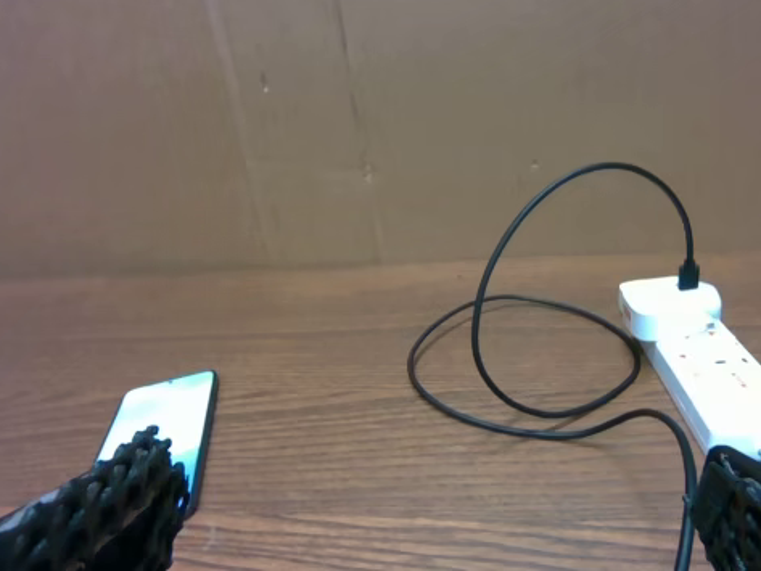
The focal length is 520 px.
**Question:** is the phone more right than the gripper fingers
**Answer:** no

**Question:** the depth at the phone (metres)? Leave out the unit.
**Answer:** 0.414

